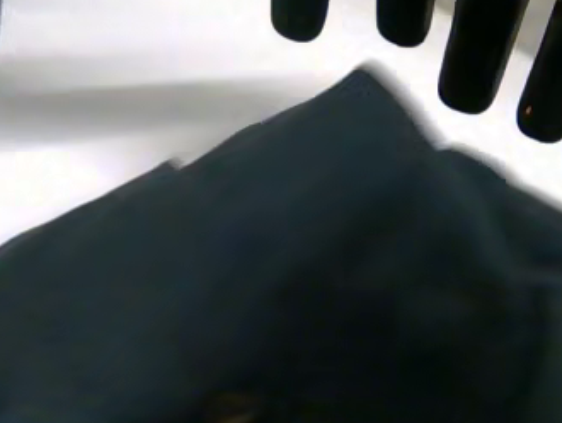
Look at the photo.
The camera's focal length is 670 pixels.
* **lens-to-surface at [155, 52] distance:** 0.517 metres
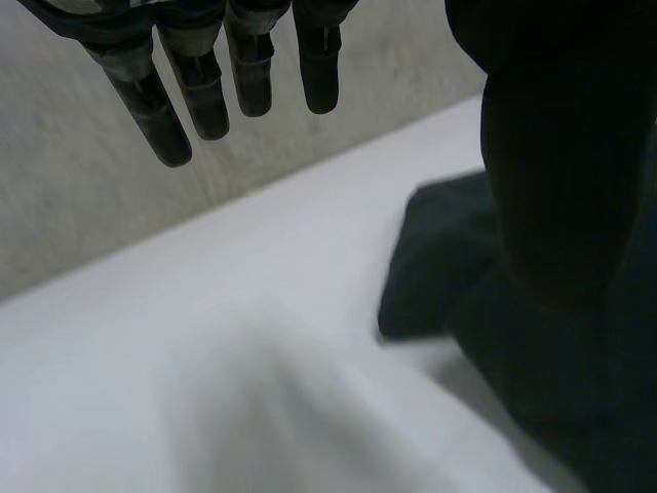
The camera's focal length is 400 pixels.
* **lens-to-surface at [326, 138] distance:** 0.731 metres
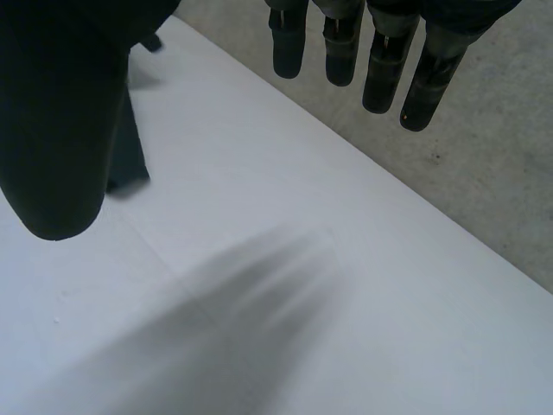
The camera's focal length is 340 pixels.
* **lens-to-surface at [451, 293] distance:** 0.412 metres
